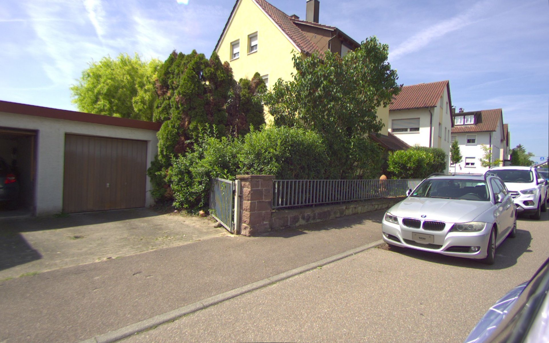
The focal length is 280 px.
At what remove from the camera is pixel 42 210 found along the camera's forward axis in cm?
715

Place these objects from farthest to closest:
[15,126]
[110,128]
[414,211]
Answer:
[110,128] > [15,126] > [414,211]

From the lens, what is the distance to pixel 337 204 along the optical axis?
311 inches

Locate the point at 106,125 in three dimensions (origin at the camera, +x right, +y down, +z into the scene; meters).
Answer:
(-4.75, -1.18, 8.18)

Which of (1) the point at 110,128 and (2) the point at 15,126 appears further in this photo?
(1) the point at 110,128

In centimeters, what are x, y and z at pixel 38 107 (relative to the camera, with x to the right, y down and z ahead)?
(-561, -140, 686)

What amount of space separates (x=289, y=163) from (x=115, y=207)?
220 inches

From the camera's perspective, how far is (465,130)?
37580mm

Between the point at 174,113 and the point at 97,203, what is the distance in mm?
3377

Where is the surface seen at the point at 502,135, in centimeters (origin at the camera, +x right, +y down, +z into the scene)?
(3371, -464, 4133)

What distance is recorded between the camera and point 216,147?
6.99 m

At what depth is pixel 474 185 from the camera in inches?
279

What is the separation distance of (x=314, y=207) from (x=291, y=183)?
88 cm

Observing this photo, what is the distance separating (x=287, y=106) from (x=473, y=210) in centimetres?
605

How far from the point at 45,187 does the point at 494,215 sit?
968 centimetres

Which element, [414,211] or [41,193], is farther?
[41,193]

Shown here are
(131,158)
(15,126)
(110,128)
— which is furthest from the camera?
(131,158)

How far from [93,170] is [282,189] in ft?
18.4

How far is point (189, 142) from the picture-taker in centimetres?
869

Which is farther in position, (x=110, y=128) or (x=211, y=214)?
(x=110, y=128)

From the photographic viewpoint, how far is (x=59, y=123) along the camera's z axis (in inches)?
290

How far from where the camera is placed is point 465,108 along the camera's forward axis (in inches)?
1700

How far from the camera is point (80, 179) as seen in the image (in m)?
7.95
